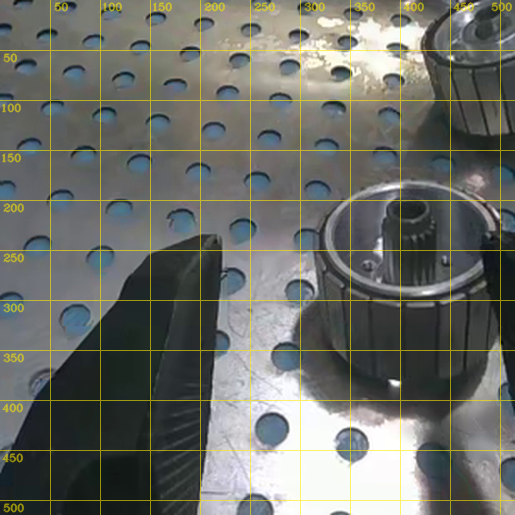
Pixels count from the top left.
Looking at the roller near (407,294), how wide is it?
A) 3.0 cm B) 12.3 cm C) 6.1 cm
A
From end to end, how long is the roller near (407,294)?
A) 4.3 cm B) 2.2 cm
A
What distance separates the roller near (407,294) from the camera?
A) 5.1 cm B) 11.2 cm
B
